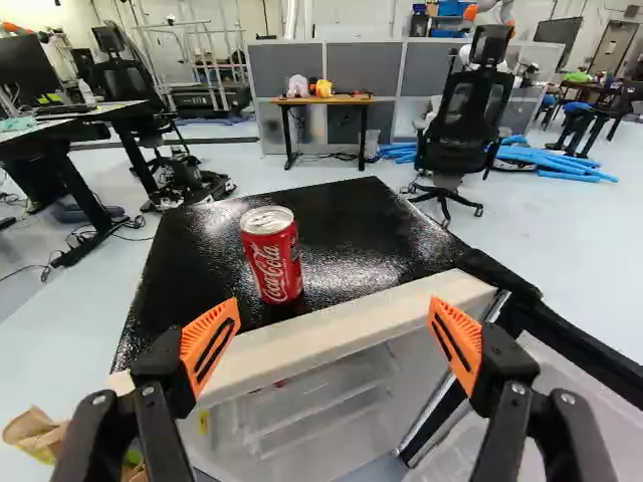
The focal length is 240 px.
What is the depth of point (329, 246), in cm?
37.6
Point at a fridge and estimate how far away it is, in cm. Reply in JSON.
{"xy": [342, 226], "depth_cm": 41.8}
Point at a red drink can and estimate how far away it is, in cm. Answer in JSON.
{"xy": [269, 259], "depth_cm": 24.2}
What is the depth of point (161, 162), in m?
2.623
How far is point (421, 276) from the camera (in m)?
0.321
